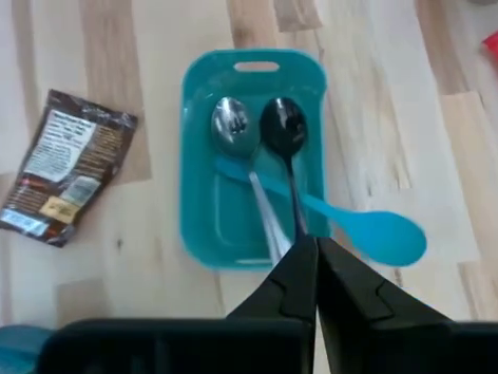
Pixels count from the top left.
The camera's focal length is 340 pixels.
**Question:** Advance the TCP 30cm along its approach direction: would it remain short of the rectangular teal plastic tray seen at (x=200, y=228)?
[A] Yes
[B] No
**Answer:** [B]

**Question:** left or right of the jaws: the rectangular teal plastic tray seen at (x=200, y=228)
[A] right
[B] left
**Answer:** [B]

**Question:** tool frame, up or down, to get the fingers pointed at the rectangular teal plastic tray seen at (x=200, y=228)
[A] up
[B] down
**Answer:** [B]

